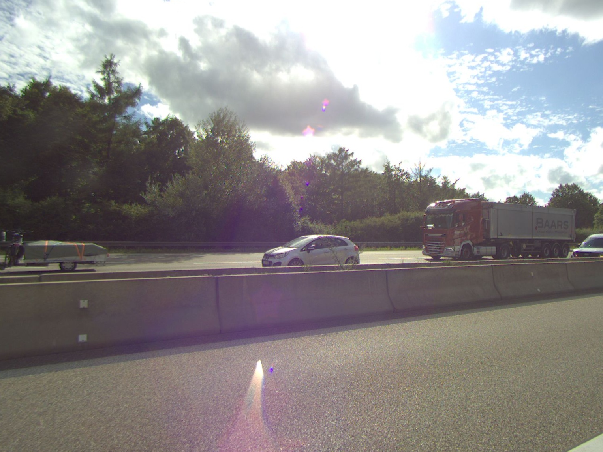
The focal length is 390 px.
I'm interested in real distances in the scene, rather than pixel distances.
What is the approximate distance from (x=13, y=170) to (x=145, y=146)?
12860 mm

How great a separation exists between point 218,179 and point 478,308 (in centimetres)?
3067

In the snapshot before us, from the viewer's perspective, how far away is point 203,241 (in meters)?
29.5

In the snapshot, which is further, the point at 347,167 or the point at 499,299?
the point at 347,167

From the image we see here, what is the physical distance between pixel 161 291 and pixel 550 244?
32.0m

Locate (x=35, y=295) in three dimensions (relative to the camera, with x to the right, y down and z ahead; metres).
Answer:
(-3.26, 0.82, 4.69)

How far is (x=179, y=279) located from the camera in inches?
223

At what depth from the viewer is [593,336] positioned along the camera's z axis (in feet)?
19.2

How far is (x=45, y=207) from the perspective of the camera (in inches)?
1114

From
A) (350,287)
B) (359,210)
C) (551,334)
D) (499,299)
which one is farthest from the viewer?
(359,210)

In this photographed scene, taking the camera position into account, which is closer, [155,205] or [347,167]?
[155,205]

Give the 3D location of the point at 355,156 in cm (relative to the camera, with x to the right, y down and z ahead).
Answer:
(914, -1131, 6624)

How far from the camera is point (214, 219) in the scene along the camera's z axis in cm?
3517

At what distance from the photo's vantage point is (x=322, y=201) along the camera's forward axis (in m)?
67.2

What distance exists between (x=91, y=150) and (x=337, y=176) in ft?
117

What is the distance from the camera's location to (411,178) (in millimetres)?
74057

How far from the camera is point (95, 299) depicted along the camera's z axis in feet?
16.5

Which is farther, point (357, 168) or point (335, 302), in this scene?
point (357, 168)

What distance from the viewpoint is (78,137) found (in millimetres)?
38697

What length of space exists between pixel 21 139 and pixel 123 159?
8883mm

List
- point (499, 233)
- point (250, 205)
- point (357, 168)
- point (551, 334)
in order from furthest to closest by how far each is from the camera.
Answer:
point (357, 168), point (250, 205), point (499, 233), point (551, 334)

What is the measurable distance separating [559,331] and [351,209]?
2357 inches

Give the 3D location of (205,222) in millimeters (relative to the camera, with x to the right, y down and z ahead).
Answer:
(-8494, -343, 34288)
